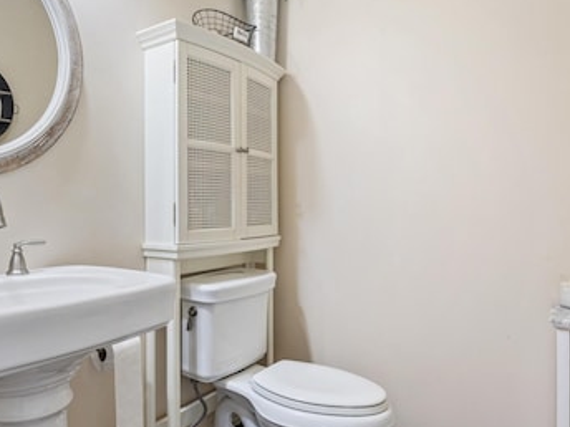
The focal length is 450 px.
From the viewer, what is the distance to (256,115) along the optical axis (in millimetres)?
1913

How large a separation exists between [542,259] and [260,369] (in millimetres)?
1082

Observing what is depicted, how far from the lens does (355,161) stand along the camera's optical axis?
197cm

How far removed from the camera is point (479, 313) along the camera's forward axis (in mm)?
1762

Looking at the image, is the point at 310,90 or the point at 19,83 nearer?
the point at 19,83

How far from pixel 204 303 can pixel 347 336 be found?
0.71m

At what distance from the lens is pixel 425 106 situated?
1837mm

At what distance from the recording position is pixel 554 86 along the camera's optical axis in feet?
5.40

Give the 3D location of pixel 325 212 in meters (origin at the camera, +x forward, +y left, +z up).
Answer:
(2.04, -0.17, 0.00)

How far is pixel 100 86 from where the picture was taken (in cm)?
145

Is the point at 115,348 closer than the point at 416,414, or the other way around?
the point at 115,348

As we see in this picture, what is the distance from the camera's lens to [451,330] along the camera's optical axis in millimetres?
1807

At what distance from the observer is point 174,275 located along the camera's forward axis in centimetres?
155

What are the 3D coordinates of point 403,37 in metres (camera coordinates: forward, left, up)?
(1.88, -0.46, 0.70)

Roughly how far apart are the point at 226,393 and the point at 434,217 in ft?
3.43

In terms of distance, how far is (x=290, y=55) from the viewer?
2.13 metres

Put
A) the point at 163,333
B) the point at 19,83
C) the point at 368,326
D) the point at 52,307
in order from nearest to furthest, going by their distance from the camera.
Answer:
the point at 52,307
the point at 19,83
the point at 163,333
the point at 368,326

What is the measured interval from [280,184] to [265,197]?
0.60 feet

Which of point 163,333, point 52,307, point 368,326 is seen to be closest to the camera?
point 52,307

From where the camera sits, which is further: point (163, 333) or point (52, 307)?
point (163, 333)

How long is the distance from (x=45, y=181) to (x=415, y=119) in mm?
1375

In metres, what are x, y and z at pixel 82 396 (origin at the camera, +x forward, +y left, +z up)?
(1.39, 0.66, -0.59)

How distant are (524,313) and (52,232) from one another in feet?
5.25
